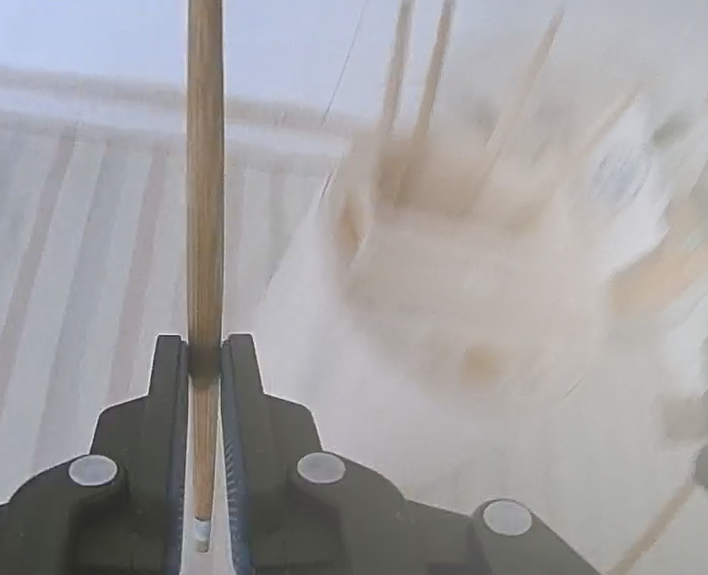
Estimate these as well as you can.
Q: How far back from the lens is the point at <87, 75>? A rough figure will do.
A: 42 centimetres
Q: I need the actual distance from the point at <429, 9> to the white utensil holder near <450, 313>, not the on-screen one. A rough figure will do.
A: 27 centimetres
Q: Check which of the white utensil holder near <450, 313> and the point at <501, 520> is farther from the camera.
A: the white utensil holder near <450, 313>
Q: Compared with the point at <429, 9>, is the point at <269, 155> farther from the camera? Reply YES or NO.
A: YES
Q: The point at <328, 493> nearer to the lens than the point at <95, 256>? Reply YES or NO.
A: YES
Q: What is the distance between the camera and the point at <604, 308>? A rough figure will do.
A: 26 centimetres
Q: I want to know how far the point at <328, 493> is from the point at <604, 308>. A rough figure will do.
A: 21 centimetres
